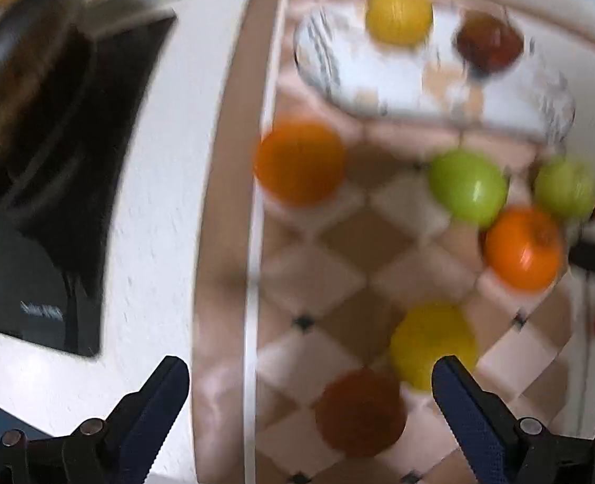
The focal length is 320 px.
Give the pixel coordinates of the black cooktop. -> (42, 236)
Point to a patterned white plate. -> (358, 67)
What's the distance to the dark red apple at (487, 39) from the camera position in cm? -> From the lens, the dark red apple at (487, 39) is about 20.1cm away.
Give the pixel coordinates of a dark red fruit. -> (360, 413)
